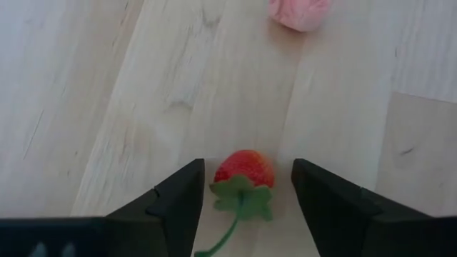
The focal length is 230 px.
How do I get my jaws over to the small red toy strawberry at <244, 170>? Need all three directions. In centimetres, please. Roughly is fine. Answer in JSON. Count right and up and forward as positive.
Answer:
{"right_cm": 0, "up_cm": 1, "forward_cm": -1}
